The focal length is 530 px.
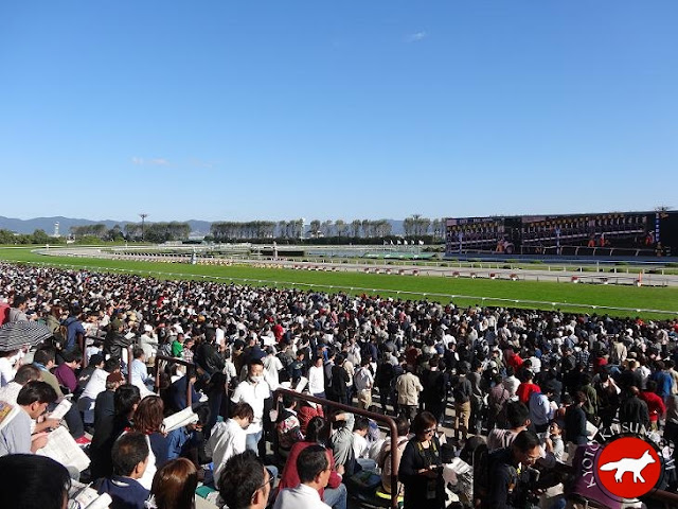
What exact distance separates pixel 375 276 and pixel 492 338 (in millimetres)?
32700

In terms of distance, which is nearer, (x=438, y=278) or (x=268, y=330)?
(x=268, y=330)

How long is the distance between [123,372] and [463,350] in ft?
23.3

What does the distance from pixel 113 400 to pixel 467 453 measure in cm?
402

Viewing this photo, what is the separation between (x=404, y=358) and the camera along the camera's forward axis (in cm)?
1180

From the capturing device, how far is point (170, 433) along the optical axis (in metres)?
4.97

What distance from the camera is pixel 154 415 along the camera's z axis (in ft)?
13.8

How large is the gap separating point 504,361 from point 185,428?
25.7 feet

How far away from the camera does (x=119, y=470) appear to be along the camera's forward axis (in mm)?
3219

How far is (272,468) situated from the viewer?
15.4ft

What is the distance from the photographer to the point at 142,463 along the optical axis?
325 centimetres

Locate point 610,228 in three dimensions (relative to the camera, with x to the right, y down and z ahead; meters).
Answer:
(32.47, -3.10, 63.62)

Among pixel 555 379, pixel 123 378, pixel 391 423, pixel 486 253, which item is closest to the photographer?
pixel 391 423

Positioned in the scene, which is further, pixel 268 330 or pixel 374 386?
pixel 268 330

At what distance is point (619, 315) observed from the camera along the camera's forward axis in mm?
24812

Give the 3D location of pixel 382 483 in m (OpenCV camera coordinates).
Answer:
(0.41, 2.11, 4.91)

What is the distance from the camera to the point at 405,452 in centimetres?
430

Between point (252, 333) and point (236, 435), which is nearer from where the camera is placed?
point (236, 435)

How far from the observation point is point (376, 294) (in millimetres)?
30422

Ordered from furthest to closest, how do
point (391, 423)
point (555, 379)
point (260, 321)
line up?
point (260, 321) → point (555, 379) → point (391, 423)

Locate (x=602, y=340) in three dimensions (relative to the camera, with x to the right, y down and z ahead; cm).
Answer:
(709, 232, 1434)

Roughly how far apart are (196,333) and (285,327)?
4039 mm

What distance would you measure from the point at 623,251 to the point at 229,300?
55.7m
